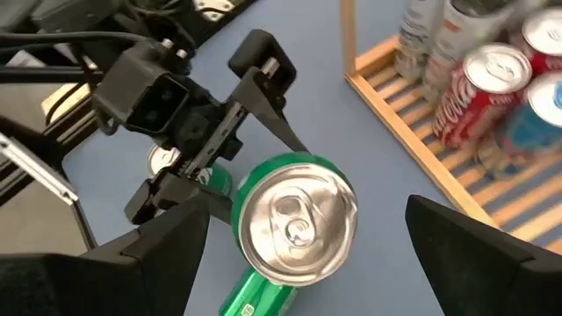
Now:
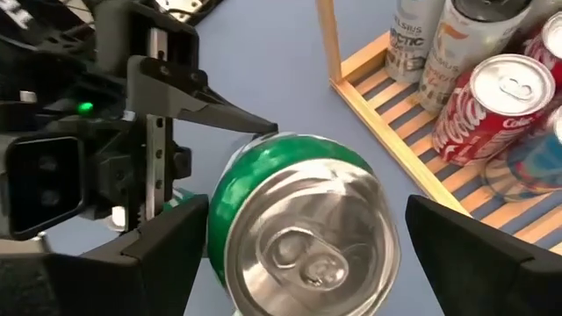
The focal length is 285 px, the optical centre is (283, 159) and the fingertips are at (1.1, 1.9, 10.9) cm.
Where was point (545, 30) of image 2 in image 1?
[526, 27]
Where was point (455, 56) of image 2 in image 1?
[452, 47]
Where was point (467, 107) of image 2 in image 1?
[461, 87]
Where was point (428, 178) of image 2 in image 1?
[430, 158]
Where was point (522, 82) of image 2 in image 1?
[506, 68]
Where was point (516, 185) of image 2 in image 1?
[502, 160]
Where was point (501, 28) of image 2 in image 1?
[490, 22]
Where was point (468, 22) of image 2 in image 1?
[463, 17]
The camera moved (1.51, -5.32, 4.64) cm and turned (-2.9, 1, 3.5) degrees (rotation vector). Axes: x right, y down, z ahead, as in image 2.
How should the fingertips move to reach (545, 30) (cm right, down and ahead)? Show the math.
Match in image 1: (526, 27)
Lens distortion: small
Without the rotation = (526, 27) rotated by (2.9, -1, -3.5) degrees = (515, -4)
Disparity in y = -4 - 30 = -34 px
Pixels from centre = -4 - 159 = -163 px
Depth = (focal length * move down - pixels from centre * move ahead) / disparity = (285 * (-5.32) - (-163) * 4.64) / (-34) = (-1516.2 - (-756.32)) / (-34) = -759.88 / (-34) = 22.3 cm
Right of the camera: about 20.7 cm
Down from the camera: about -10.2 cm
From the fingertips = (right, down, depth) - fingertips = (20.7, -10.2, 22.3) - (1.1, 1.9, 10.9) = (19.6, -12.1, 11.4) cm
Between the fingers? no
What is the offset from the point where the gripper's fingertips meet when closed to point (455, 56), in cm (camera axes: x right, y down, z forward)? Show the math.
Match in image 1: (452, 47)
Lens distortion: small
Without the rotation = (452, 47) rotated by (2.9, -1, -3.5) degrees = (441, 21)
Disparity in y = 21 - 56 = -35 px
Pixels from centre = 21 - 159 = -138 px
Depth = (focal length * move down - pixels from centre * move ahead) / disparity = (285 * (-5.32) - (-138) * 4.64) / (-35) = (-1516.2 - (-640.32)) / (-35) = -875.88 / (-35) = 25.0 cm
Right of the camera: about 15.3 cm
Down from the camera: about -9.2 cm
From the fingertips = (right, down, depth) - fingertips = (15.3, -9.2, 25.0) - (1.1, 1.9, 10.9) = (14.2, -11.1, 14.1) cm
Between the fingers? no
